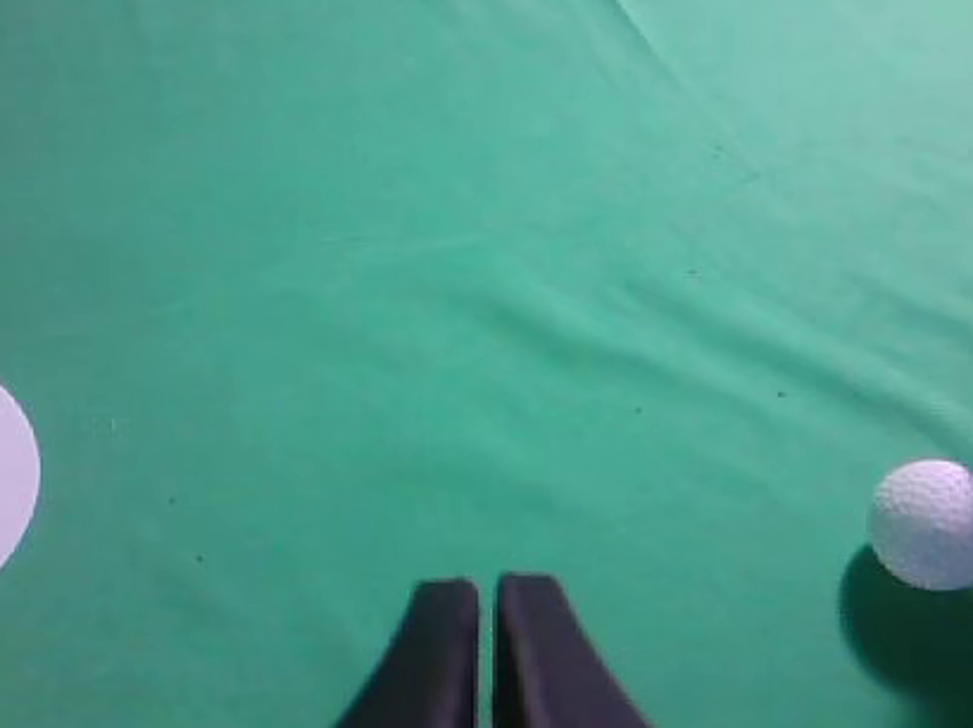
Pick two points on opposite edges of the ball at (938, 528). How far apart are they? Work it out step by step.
True span ≈ 3.9 cm
Endpoints: (938, 460), (938, 591)
Apparent span = 591 − 460 = 131 px
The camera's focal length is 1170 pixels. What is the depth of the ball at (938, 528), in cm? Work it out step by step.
Distance = focal length × true span / apparent span = 1170 × 3.9 / 131 = 34.8 cm
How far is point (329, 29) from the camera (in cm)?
54.8
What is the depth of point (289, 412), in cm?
40.3
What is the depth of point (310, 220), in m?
0.465
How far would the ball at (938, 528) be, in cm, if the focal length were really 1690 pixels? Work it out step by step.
Distance = focal length × true span / apparent span = 1690 × 3.9 / 131 = 50.3 cm
